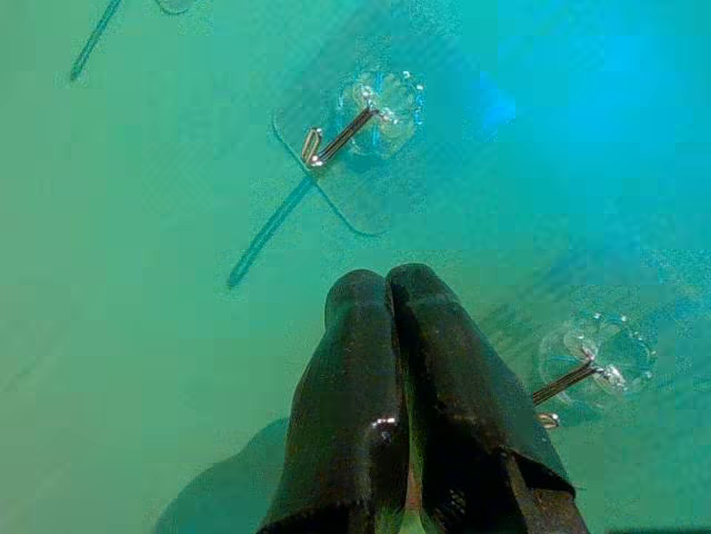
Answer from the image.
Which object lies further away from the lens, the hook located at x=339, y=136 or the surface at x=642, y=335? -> hook located at x=339, y=136
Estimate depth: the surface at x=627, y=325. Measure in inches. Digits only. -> 4.3
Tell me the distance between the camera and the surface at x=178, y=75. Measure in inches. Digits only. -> 6.1
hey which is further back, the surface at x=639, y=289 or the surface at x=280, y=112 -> surface at x=280, y=112
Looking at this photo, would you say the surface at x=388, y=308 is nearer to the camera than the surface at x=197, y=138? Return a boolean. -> True
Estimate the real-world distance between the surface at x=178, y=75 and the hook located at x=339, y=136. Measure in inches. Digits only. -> 2.6
